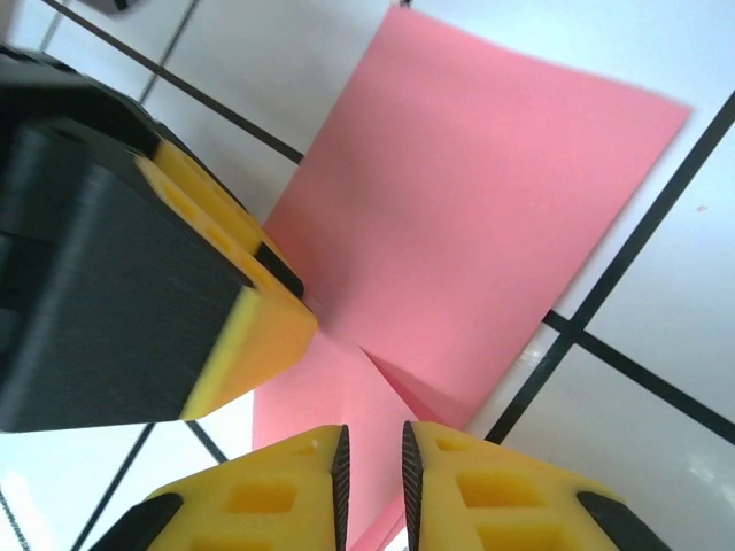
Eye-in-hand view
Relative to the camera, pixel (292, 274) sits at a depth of 14.7 centimetres.
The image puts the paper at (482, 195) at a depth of 12.8 centimetres.
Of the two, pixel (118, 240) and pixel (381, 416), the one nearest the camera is pixel (118, 240).
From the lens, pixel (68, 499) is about 18.5 centimetres away.
